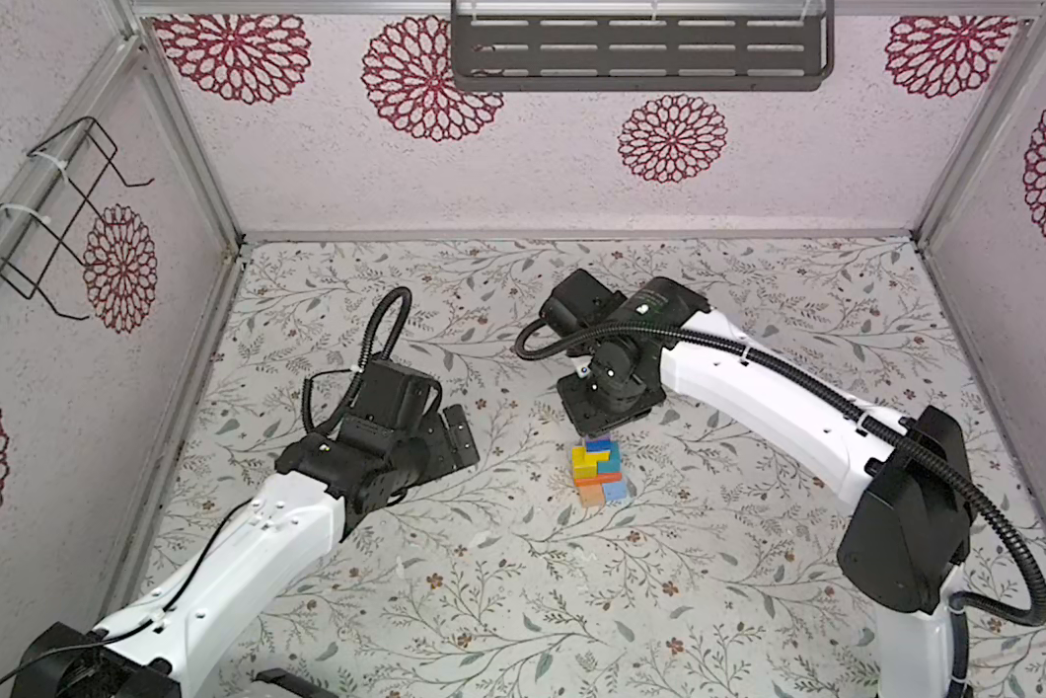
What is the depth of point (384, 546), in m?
0.905
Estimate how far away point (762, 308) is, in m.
1.152
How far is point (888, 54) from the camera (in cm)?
104.1
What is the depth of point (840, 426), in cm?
51.6
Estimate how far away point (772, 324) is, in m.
1.130
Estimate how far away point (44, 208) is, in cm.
77.6
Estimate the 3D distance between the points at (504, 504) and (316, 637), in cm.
26.3
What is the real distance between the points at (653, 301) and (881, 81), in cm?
69.2
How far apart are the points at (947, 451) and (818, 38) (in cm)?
63.5
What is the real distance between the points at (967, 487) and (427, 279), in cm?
83.7
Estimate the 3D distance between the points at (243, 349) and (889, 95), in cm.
102.7
